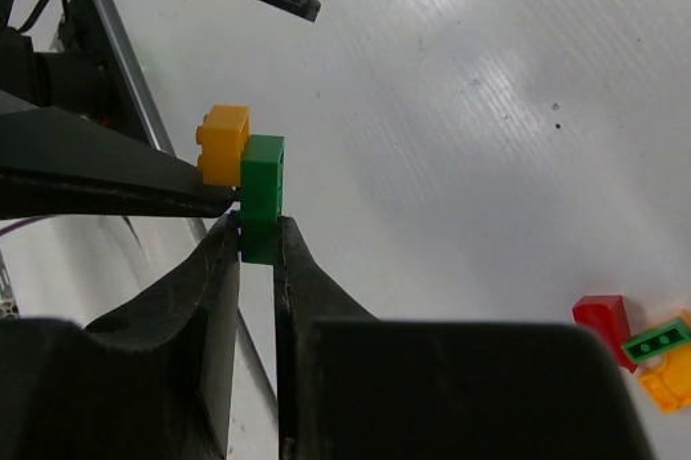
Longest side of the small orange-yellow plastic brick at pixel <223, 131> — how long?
20 mm
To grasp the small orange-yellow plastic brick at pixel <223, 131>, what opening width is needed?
12 mm
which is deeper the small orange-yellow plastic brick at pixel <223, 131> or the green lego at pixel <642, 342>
the green lego
